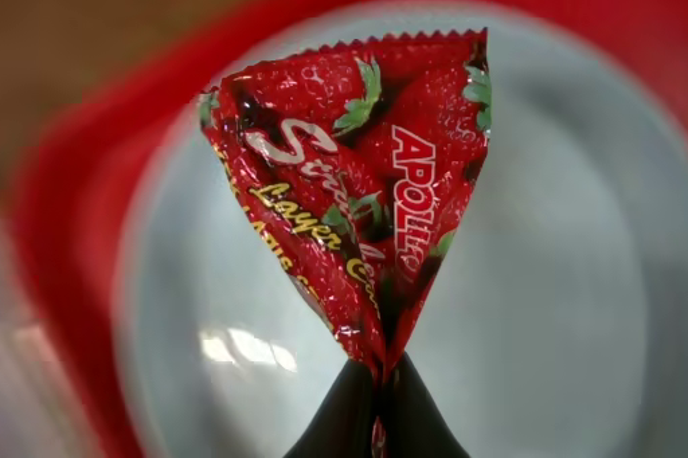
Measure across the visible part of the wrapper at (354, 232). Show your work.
True size: about 6.3 cm
Edge pixels: (340, 43), (365, 367)
Size in the image = sqrt((365 - 340)^2 + (367 - 43)^2) = 325 px
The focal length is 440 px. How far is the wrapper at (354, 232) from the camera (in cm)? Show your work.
Depth = focal length * true size / size in the image = 440 * 6.3 / 325 = 8.5 cm
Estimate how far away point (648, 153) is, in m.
0.15
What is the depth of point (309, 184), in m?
0.09
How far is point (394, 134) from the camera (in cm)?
8.6
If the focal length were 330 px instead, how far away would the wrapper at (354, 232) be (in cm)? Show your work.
Depth = focal length * true size / size in the image = 330 * 6.3 / 325 = 6.4 cm
